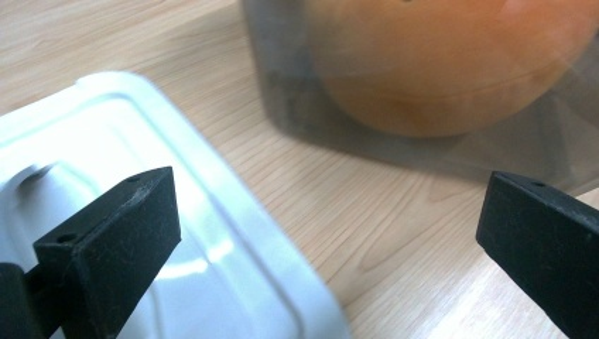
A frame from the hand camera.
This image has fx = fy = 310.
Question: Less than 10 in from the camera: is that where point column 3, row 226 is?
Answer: Yes

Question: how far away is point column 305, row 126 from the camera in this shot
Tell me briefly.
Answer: I'd estimate 8.0 in.

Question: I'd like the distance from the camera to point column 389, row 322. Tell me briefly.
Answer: 5.5 in or so.

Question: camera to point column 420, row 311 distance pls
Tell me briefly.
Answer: About 5.7 in.

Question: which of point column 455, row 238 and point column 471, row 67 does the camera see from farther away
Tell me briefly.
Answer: Point column 455, row 238 is further.

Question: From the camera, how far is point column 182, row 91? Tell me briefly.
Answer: The camera is 8.6 in from point column 182, row 91.

